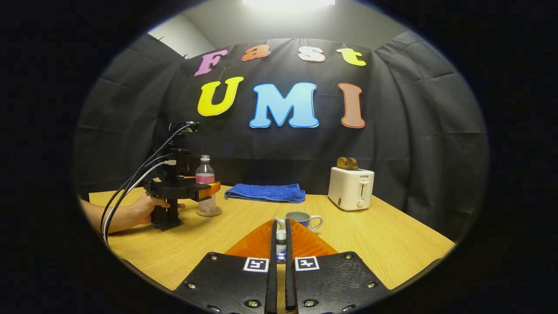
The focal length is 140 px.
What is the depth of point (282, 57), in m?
0.695
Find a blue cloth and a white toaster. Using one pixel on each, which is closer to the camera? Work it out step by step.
Blue cloth: pixel (264, 191), depth ≈ 62.0 cm
White toaster: pixel (351, 187), depth ≈ 43.3 cm
Comparison: 43.3 < 62.0
Answer: white toaster
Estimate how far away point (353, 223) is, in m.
0.340
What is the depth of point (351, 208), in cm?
43.1
